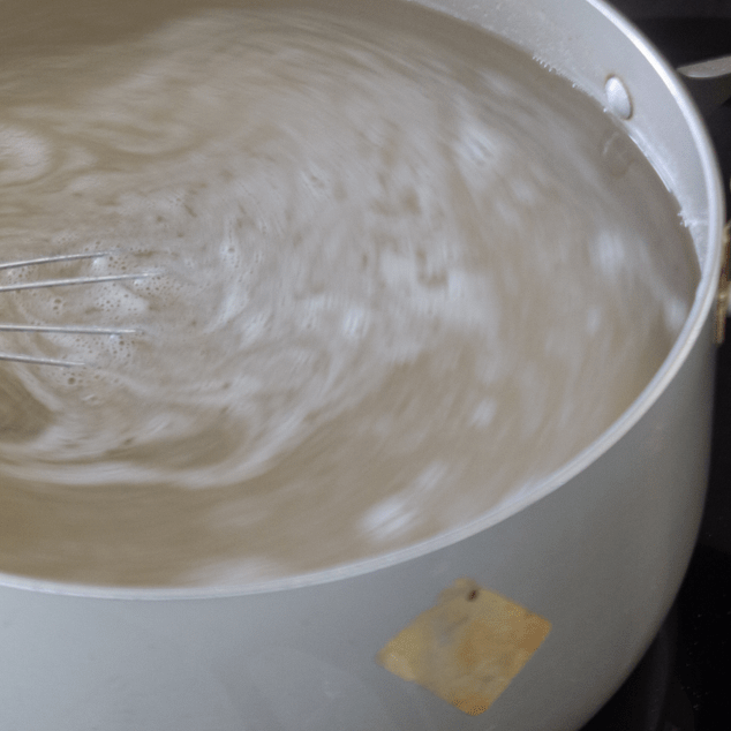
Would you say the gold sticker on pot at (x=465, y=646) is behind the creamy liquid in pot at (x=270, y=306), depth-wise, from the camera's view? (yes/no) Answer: No.
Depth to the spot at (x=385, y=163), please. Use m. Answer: Roughly 0.583 m.
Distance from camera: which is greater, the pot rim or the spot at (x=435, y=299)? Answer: The spot at (x=435, y=299).
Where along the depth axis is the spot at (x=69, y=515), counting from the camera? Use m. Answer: Roughly 0.483 m.
